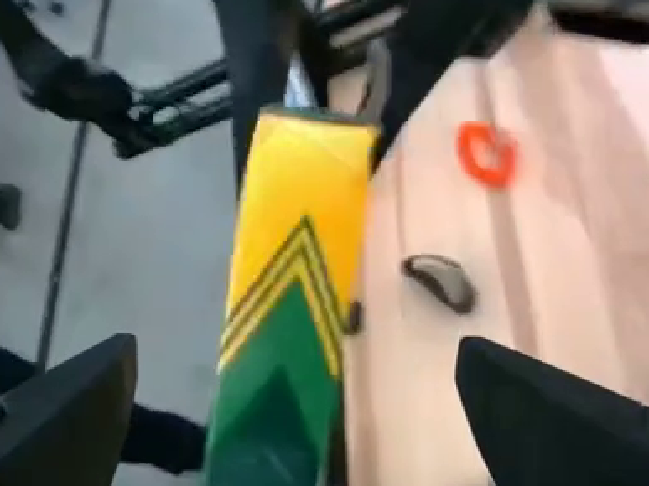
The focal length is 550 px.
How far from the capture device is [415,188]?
476 mm

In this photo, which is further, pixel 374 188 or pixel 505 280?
pixel 374 188

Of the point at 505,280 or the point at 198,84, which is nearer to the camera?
the point at 505,280

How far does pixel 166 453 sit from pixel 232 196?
32.83 inches

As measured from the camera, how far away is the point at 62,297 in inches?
77.28

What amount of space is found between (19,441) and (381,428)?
378mm

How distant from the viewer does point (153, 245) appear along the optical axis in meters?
1.85

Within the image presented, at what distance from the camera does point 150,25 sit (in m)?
2.41

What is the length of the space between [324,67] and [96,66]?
0.26 metres

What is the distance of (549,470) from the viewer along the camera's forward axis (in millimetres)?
84

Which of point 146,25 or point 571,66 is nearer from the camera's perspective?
point 571,66

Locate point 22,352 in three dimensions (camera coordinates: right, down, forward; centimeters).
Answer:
(-115.9, 42.2, 194.9)

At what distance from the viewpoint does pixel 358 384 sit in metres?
0.43

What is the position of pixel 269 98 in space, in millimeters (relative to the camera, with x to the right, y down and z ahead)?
(-16, -42, 160)

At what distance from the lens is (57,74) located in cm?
55.1

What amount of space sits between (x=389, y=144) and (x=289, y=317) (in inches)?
2.41

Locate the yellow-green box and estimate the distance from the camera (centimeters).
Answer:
[289,297], 12.0 centimeters

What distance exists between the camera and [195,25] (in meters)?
2.25
